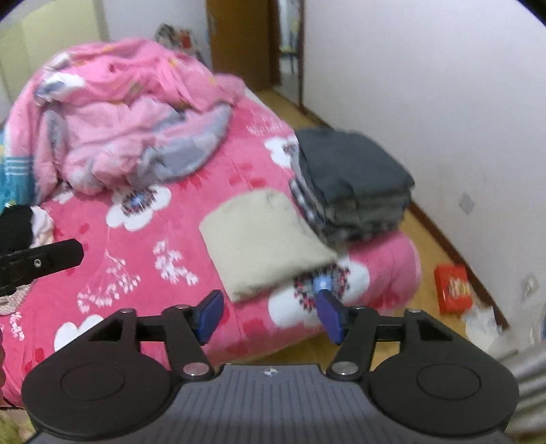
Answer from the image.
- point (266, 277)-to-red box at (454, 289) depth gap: 44.5 centimetres.
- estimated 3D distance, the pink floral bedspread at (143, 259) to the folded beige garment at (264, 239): 32.9 centimetres.
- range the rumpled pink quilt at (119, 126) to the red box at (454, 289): 164.3 centimetres.
